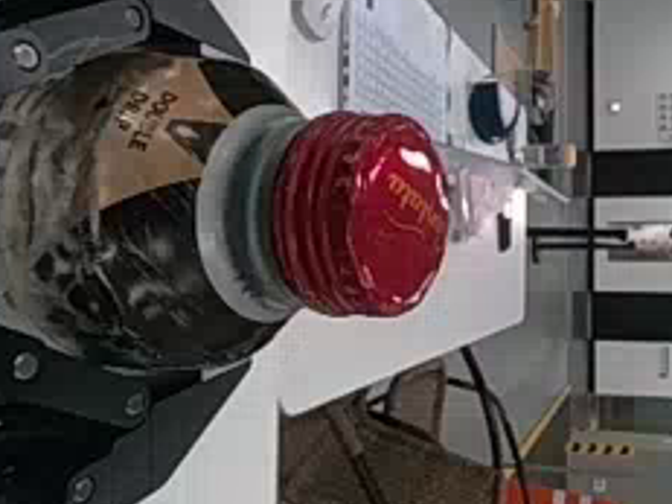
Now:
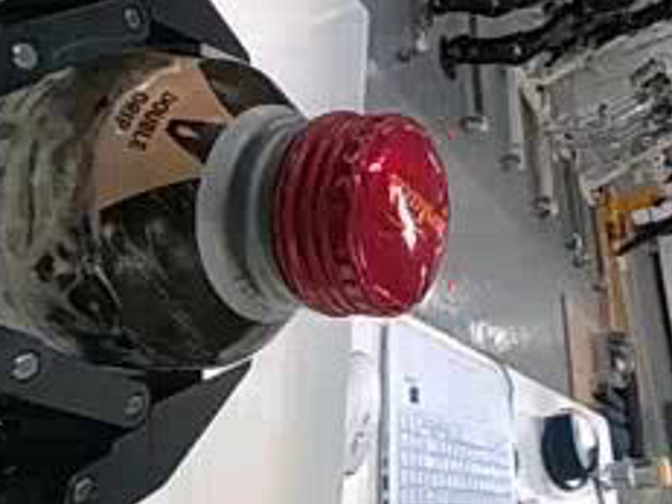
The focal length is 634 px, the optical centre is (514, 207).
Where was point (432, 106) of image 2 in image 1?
out of view
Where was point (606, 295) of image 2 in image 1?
[535, 35]
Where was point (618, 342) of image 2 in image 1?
[541, 80]
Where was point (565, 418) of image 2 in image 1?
[492, 86]
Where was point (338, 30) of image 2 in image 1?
out of view
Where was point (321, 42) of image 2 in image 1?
out of view
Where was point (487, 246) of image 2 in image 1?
out of view
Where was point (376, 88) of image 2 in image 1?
out of view
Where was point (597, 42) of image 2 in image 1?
out of view
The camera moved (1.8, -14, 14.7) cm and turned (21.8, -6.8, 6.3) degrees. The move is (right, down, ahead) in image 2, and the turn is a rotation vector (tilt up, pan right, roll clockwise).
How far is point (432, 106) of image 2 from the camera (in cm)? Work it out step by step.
In image 1: out of view, so can't triangulate
Depth by eye ≈ 275.2 cm
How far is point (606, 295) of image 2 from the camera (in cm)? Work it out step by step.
In image 1: (535, 35)
Lens distortion: small
Without the rotation = (535, 35) rotated by (-21.8, 6.8, -6.3) degrees = (605, 275)
Parallax in y = 275 − 295 = -20 px
Pixels from centre = 275 − 207 = 68 px
Depth = (focal length × move down − pixels from centre × move ahead) ÷ parallax = (634 × (-14) − 68 × 14.7) ÷ (-20) = (-8876 − 999.6) ÷ (-20) = -9875.6 ÷ (-20) = 493.8 cm
